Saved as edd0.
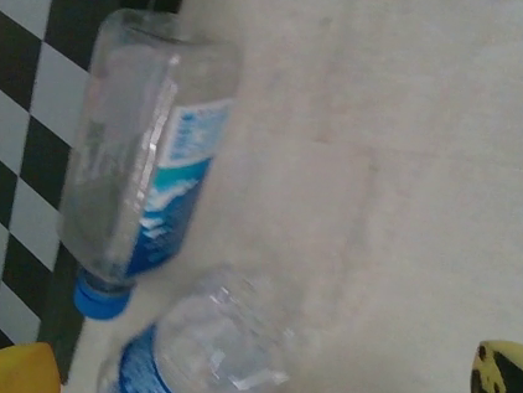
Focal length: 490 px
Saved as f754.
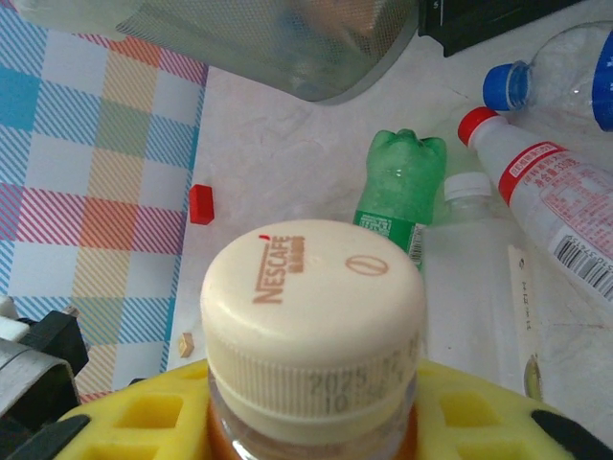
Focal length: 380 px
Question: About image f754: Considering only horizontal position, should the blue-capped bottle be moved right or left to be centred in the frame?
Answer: left

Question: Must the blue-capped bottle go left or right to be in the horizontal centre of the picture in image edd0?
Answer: right

